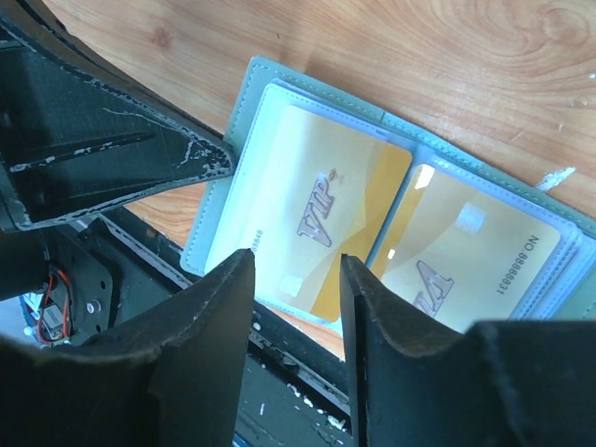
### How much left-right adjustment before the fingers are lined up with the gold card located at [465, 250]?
Right by 62 millimetres.

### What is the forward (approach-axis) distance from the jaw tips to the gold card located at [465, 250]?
6 millimetres.

